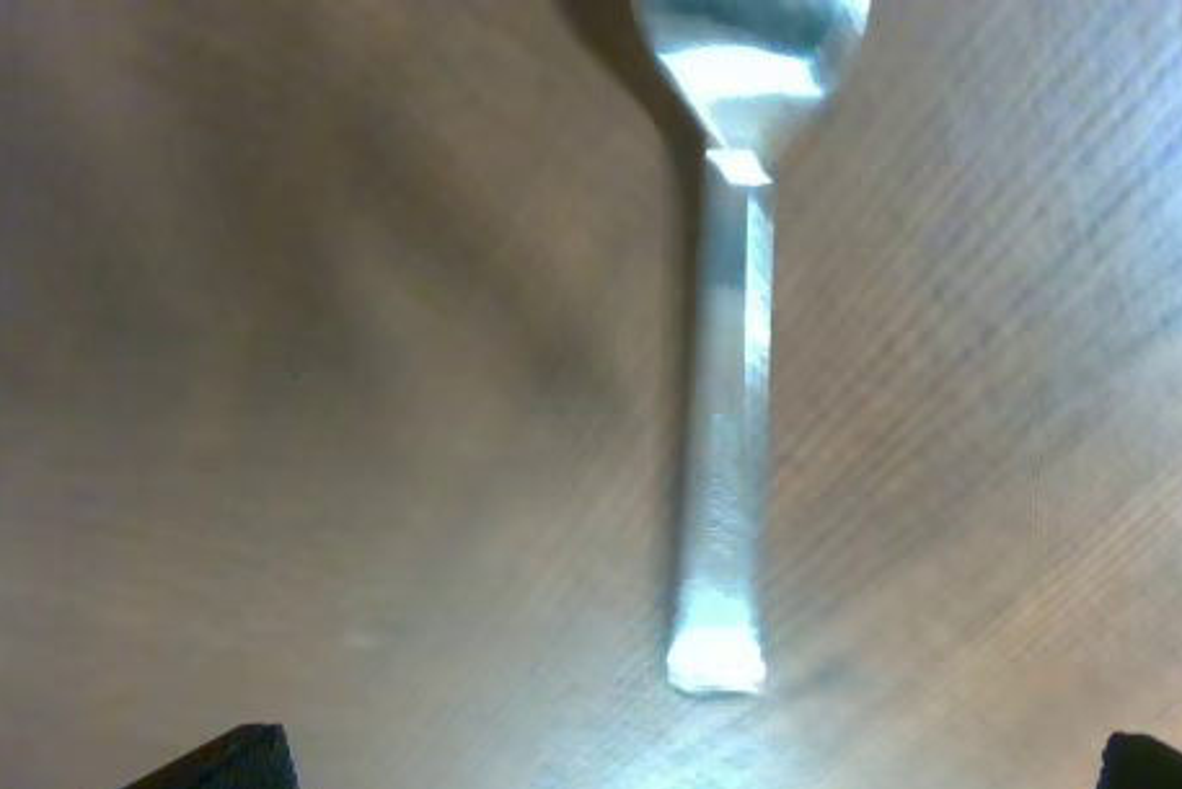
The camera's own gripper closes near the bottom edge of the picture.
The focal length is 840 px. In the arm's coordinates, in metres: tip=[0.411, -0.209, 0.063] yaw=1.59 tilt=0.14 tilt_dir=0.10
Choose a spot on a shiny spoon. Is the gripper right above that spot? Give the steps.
Shiny spoon: at (756, 55)
Where the gripper would land: (686, 453)
Error right in the image ≈ 0.009 m
Error up in the image ≈ 0.066 m
Image right, in the arm's axes = (cos(yaw), sin(yaw)) = (cos(1.59), sin(1.59)) = (-0.019, 1.000)
Image up, in the arm's axes = (-sin(yaw), cos(yaw)) = (-1.000, -0.019)
Move = error right × image right + error up × image up = 0.009 × (-0.019, 1.000) + 0.066 × (-1.000, -0.019) = (-0.066, 0.008) m
Goal = tip + move = (0.411, -0.209) + (-0.066, 0.008) = (0.345, -0.201) m
Length of the move = √((-0.066)² + 0.008²) = 0.066 m
Lined up (within 0.02 m)? 0.066 ≥ 0.02, so no
